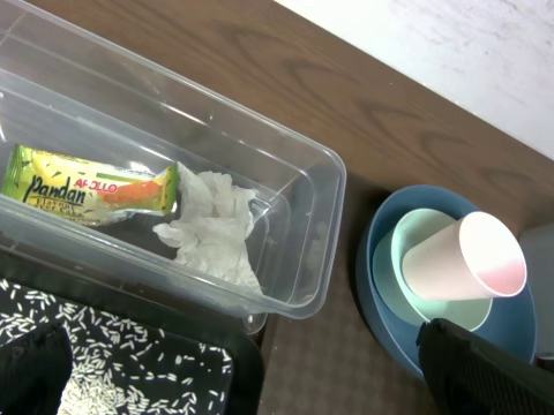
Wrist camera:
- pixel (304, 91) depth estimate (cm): 46.2
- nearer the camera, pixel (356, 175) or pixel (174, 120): pixel (174, 120)
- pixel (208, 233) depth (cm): 28.5
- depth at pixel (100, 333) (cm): 26.5
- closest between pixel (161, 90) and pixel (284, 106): pixel (161, 90)
